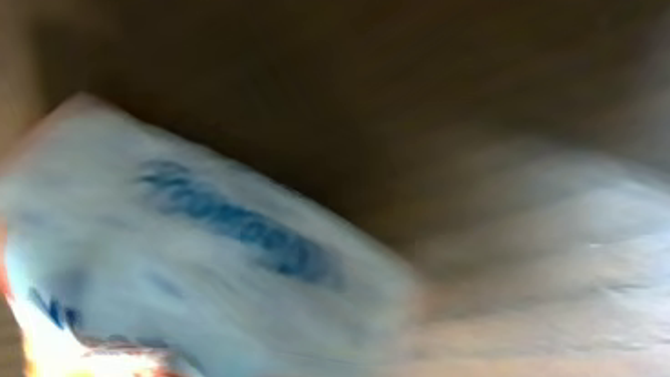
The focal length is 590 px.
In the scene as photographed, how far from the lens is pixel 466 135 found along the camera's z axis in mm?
74

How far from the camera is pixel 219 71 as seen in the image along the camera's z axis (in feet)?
0.246

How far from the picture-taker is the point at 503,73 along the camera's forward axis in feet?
0.222

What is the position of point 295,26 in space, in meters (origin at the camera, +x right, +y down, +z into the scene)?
(-0.005, -0.019, 0.069)

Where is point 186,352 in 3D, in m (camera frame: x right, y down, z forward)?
(-0.016, 0.017, 0.060)

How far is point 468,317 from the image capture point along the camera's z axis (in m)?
0.093

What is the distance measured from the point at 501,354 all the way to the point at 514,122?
42mm

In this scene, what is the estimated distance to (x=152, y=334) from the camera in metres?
0.060

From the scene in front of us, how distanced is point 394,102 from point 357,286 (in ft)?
0.073

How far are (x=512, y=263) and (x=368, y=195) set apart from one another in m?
0.021

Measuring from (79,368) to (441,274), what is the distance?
0.052 meters

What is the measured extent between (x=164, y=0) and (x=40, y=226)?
0.031m

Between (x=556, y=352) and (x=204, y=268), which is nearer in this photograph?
(x=204, y=268)

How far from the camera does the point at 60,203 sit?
6.4 cm

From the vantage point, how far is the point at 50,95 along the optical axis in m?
0.084

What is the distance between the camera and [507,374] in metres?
0.099

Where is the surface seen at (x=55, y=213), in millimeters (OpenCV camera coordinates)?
(-32, 3, 63)

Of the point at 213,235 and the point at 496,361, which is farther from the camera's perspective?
the point at 496,361

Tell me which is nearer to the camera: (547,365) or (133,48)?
(133,48)

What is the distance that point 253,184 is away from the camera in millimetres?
78

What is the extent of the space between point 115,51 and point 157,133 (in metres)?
0.012
